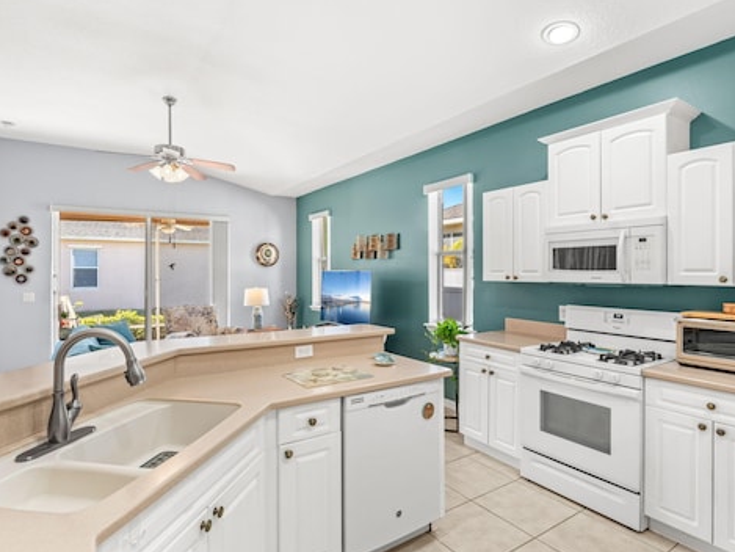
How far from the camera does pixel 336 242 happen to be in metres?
6.35

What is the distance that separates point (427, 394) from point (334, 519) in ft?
2.41

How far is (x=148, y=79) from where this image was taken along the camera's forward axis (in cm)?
352

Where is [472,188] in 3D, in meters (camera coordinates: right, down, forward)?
(1.00, -0.84, 4.07)

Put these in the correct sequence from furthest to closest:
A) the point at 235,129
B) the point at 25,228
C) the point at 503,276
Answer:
1. the point at 25,228
2. the point at 235,129
3. the point at 503,276

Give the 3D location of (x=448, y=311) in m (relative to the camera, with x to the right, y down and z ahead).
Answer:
(0.87, 0.37, 4.56)

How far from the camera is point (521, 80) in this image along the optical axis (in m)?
2.97

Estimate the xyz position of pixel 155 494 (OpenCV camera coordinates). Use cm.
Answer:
(-53, 55, 108)

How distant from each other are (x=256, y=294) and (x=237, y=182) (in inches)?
74.1

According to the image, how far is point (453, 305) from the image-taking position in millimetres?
4508

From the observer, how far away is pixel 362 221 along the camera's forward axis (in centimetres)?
571

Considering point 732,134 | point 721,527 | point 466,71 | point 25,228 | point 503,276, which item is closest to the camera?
point 721,527

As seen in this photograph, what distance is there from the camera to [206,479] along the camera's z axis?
1326 mm

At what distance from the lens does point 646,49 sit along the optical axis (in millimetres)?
2582

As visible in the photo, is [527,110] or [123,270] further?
[123,270]

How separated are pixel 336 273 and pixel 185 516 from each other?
4.49 metres

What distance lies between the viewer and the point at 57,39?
292 centimetres

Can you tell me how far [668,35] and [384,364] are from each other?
2.49 m

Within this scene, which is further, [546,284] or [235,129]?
[235,129]

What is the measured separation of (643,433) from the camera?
2.34m

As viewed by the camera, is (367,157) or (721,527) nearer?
(721,527)

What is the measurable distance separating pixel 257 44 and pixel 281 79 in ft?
1.49

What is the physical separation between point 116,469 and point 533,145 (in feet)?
11.5
